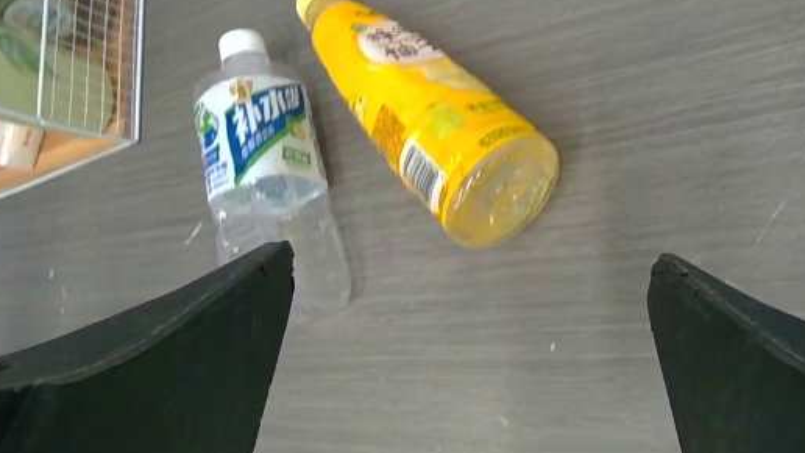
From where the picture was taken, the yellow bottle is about 29.0cm away.
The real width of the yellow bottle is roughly 6.0cm.
